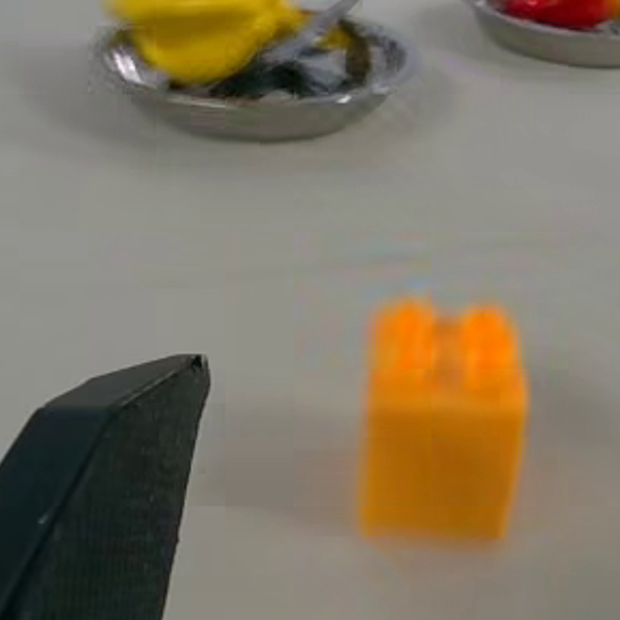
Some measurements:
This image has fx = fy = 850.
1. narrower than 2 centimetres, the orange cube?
No.
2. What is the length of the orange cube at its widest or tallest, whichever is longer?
5.2 centimetres.
